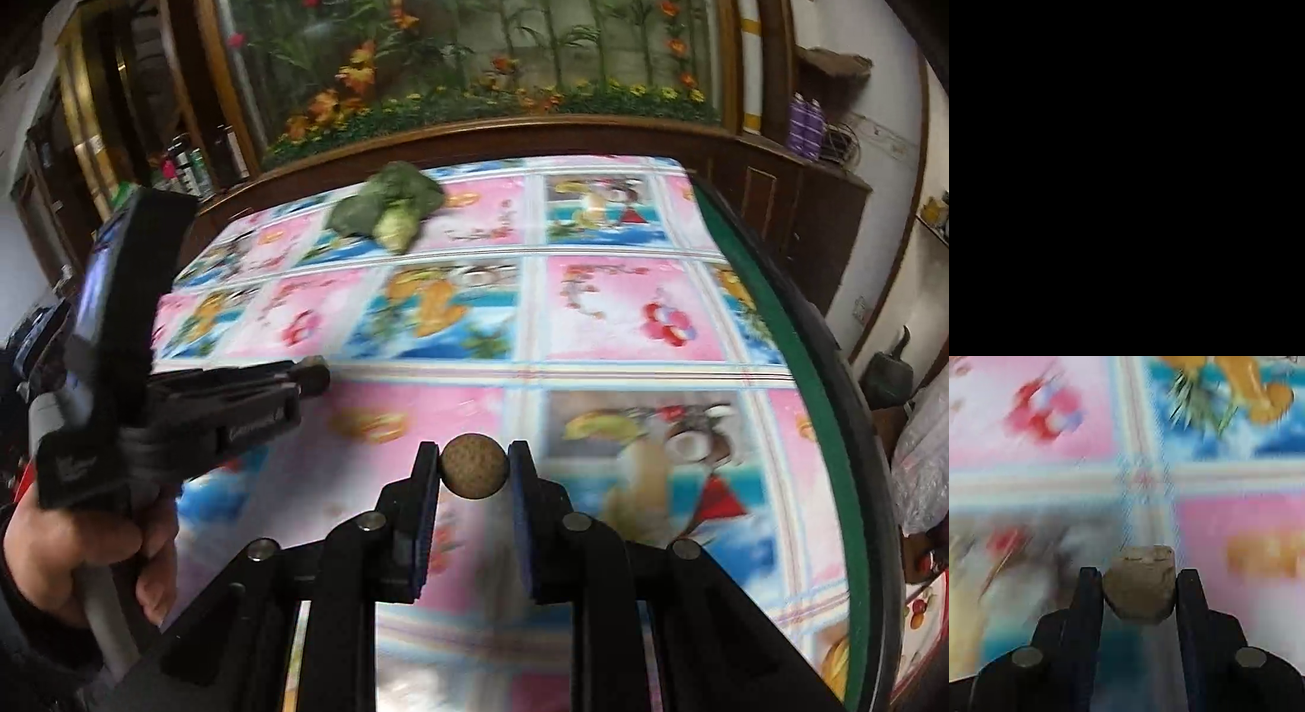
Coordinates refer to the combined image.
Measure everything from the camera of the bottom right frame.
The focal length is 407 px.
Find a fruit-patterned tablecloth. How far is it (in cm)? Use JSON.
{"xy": [1011, 398], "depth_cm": 19.9}
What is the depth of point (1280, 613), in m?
0.142
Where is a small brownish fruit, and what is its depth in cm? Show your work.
Location: (1139, 581)
Edges: (1139, 545), (1139, 623)
Size in the image = 623 - 545 = 78 px
Actual size ≈ 2.4 cm
Distance from the camera = focal length × actual size / size in the image = 407 × 2.4 / 78 = 12.5 cm
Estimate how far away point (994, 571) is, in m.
0.144
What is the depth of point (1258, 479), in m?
0.178
